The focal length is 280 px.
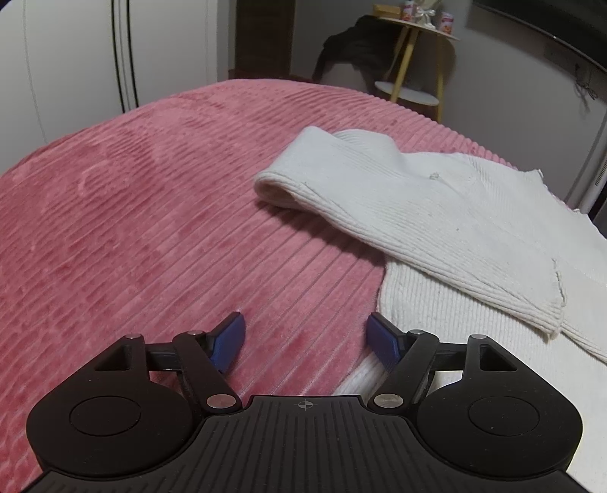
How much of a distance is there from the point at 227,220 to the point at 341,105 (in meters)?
0.279

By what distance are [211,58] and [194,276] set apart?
1319mm

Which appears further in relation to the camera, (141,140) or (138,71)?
(138,71)

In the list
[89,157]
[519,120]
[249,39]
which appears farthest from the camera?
[249,39]

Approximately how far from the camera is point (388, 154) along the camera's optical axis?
0.824ft

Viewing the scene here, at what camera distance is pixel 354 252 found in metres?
0.201

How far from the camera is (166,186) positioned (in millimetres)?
243

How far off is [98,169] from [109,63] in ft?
3.122

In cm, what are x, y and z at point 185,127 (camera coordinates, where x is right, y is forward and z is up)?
(-15.7, 32.7, 16.2)

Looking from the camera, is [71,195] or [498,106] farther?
[498,106]

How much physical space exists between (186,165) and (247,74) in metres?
2.814

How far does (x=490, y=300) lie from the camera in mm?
163

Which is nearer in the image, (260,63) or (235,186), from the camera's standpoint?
(235,186)

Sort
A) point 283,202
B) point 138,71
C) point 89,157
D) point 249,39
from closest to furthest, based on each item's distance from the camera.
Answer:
point 283,202 < point 89,157 < point 138,71 < point 249,39

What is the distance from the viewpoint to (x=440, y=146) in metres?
0.334

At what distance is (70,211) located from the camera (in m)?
0.212

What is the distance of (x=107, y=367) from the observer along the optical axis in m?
0.071

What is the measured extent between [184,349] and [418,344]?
8.2cm

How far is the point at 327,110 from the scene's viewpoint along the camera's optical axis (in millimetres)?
365

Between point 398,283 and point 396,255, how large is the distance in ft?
0.063

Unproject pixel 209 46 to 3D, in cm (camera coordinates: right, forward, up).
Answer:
(-43.5, 100.8, 93.6)

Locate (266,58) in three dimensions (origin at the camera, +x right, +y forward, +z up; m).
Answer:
(-0.359, 2.233, 1.820)

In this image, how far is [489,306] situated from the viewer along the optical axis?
0.547 ft
